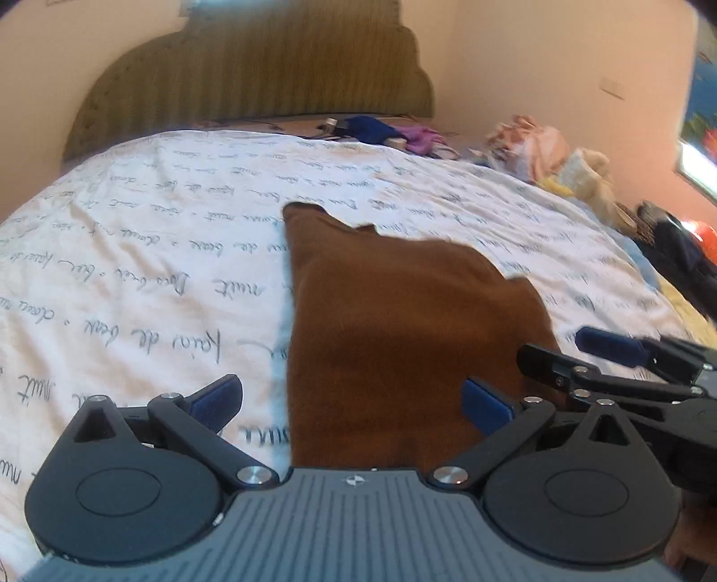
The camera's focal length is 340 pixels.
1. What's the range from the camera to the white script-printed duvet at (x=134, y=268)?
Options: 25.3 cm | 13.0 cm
25.3 cm
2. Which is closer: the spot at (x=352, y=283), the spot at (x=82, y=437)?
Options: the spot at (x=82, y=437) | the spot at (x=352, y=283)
the spot at (x=82, y=437)
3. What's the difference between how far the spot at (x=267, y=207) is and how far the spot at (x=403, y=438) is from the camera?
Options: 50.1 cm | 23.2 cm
23.2 cm
